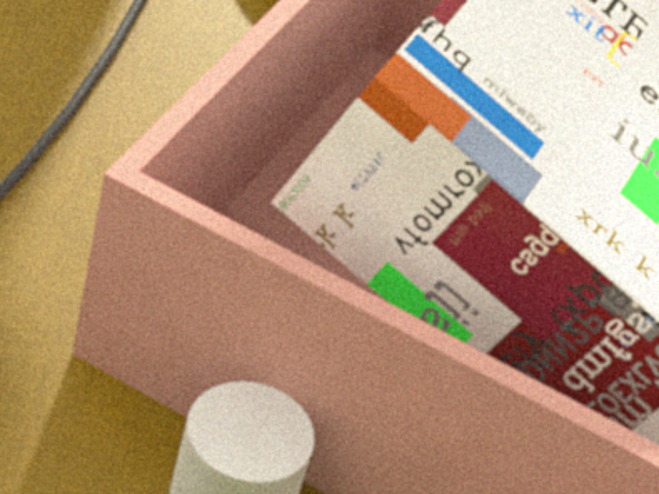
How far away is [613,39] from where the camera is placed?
578 millimetres

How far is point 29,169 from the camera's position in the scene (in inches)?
25.02

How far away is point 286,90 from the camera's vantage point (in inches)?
25.10

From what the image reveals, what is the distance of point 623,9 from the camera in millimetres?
589

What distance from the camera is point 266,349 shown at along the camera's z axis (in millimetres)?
546

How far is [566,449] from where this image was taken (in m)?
0.513

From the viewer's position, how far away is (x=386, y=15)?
707 millimetres
